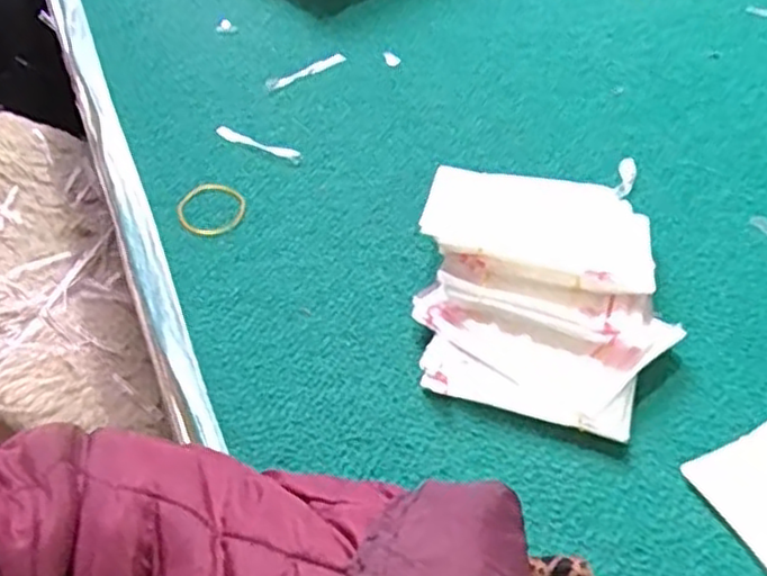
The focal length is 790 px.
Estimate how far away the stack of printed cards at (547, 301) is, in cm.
40.5
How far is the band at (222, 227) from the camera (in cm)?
48.8
